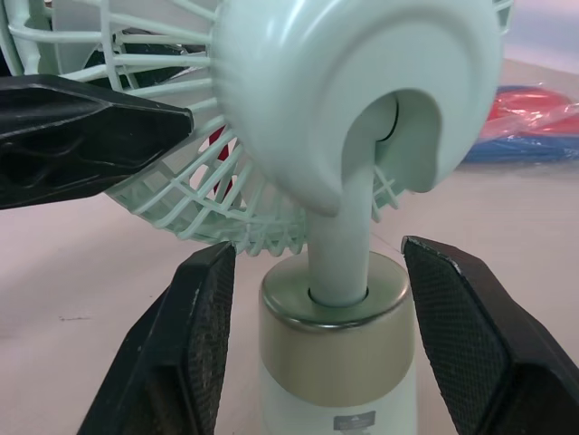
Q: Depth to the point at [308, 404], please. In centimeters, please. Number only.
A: 11.8
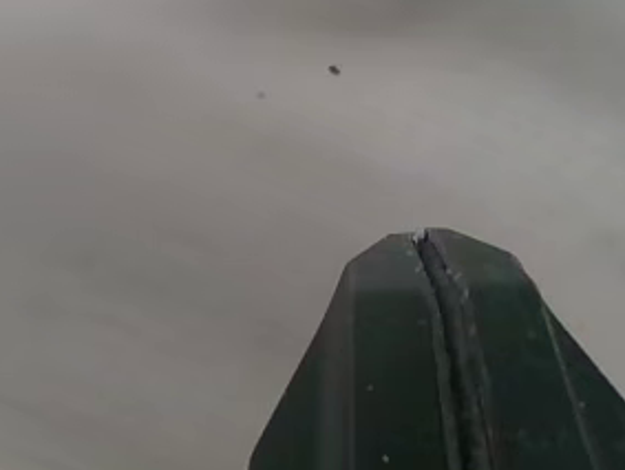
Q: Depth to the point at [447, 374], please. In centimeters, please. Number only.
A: 6.9
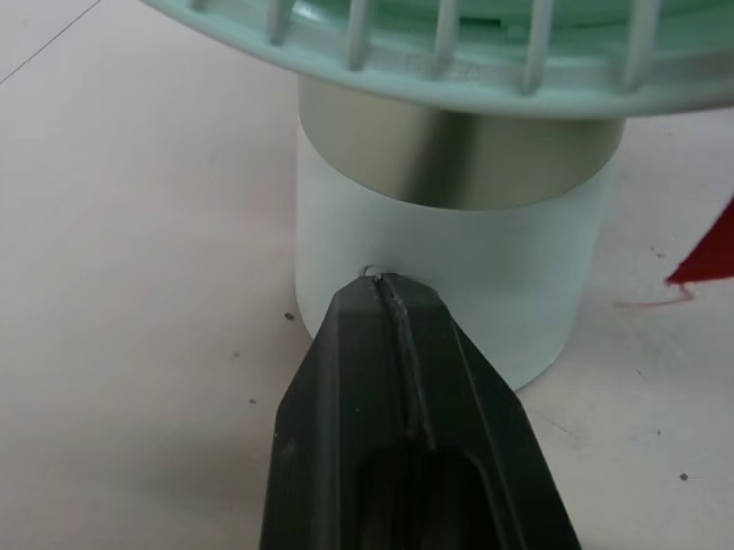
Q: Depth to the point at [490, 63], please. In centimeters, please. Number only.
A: 5.9
